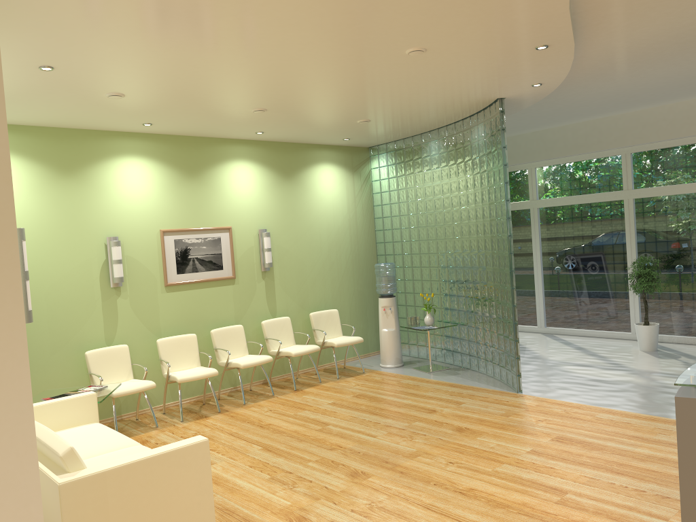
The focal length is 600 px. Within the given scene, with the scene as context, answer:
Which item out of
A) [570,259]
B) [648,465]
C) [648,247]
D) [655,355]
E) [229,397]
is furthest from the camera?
[570,259]

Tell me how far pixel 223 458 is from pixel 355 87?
368 cm

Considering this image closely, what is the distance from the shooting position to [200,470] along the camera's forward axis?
12.0 ft

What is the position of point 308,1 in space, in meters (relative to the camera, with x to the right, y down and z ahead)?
(-0.24, -1.57, 3.66)

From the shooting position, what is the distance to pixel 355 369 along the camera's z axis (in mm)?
8773

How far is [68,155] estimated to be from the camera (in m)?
6.68

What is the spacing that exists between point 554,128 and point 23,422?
931 cm

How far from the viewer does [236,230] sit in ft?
26.5

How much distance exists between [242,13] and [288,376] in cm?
578

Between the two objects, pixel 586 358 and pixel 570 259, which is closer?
pixel 586 358

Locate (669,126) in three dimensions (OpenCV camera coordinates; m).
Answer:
(4.65, -1.94, 8.70)

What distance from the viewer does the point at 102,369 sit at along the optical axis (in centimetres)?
667

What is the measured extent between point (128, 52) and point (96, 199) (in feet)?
9.67

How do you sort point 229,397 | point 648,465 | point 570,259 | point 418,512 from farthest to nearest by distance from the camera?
point 570,259 > point 229,397 > point 648,465 > point 418,512

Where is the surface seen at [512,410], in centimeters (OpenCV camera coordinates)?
(171, 155, 627)

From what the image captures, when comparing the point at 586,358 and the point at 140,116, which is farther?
the point at 586,358

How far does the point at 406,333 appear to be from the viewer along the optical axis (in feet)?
30.9

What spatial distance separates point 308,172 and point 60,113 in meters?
3.70

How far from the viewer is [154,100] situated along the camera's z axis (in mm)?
5773

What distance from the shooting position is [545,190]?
10390 mm

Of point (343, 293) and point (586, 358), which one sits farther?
point (343, 293)

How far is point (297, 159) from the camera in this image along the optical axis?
8.78 meters

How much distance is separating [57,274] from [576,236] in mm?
7803
